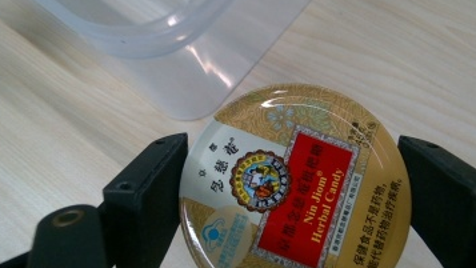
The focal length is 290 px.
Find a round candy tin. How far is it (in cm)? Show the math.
Position in the image: (296, 207)
Opposite edges: (180, 185), (408, 185)
Size in pixels = 408 - 180 = 228 px
Physical size: about 5.8 cm
Distance from the camera = focal length * physical size / size in pixels = 290 * 5.8 / 228 = 7.4 cm
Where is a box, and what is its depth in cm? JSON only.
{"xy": [184, 26], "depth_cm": 11.8}
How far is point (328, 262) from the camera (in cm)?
7.0
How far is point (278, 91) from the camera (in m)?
0.078
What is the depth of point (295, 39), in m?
0.230
